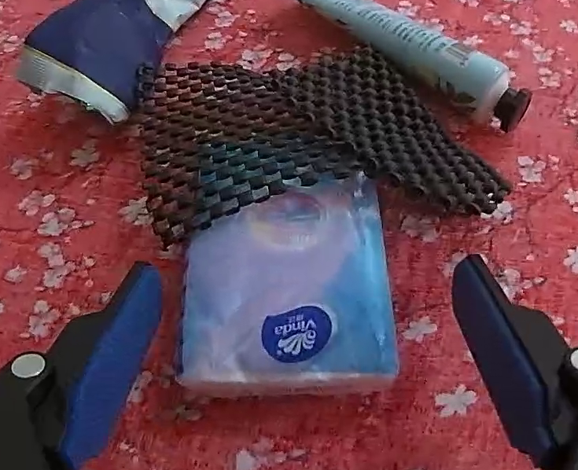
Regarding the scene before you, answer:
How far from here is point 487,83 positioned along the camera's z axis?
14.7cm

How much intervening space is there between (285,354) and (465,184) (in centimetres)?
6.9

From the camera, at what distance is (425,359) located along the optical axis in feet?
0.419

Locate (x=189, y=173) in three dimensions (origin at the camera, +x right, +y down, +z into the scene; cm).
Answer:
(-2.8, -1.7, 13.6)

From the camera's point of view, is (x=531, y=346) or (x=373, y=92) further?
(x=373, y=92)

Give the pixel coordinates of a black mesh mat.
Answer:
(311, 134)

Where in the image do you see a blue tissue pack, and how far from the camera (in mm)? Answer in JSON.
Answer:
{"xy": [292, 287], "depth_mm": 118}

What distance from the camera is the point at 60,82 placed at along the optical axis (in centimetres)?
14.0

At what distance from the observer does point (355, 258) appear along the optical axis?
4.74 inches

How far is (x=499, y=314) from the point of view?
0.297ft

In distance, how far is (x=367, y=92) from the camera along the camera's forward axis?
0.151 metres

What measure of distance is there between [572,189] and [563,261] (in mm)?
30

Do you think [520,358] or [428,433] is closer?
[520,358]

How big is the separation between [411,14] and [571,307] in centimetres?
14.5

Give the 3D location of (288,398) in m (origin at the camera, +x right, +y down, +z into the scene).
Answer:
(-0.001, 0.044, 0.124)

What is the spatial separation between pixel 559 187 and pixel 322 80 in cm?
9.1

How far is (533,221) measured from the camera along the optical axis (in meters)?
0.146

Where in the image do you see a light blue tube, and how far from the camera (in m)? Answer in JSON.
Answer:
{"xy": [406, 43], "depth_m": 0.161}

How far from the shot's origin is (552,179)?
15.3cm

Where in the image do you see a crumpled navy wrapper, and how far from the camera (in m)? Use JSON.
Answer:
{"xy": [111, 31], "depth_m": 0.151}

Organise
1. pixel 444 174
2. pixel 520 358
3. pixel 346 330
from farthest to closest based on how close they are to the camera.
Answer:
1. pixel 444 174
2. pixel 346 330
3. pixel 520 358
